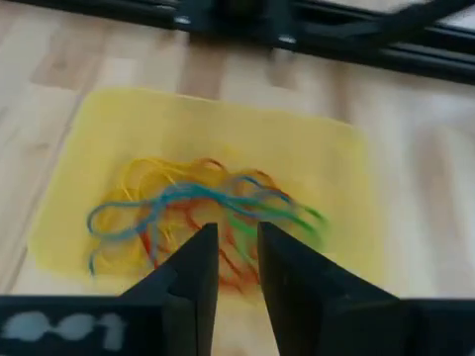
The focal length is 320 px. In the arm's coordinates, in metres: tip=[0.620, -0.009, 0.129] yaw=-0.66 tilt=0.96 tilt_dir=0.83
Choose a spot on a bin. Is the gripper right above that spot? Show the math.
Bin: pixel (131, 129)
Where the gripper would land: (207, 316)
Gap right in the picture ≈ -0.065 m
Gap up in the picture ≈ 0.129 m
Picture right, in the arm's axes = (cos(yaw), sin(yaw)) = (cos(-0.66), sin(-0.66)) = (0.790, -0.613)
Picture up, in the arm's axes = (-sin(yaw), cos(yaw)) = (0.613, 0.790)
Move = gap right · picture right + gap up · picture up = -0.065 · (0.790, -0.613) + 0.129 · (0.613, 0.790) = (0.028, 0.142) m
New position = tip + move = (0.620, -0.009) + (0.028, 0.142) = (0.648, 0.133) m
Distance to move = √(0.028² + 0.142²) = 0.145 m
Lined up (within 0.02 m)? 0.145 ≥ 0.02, so no
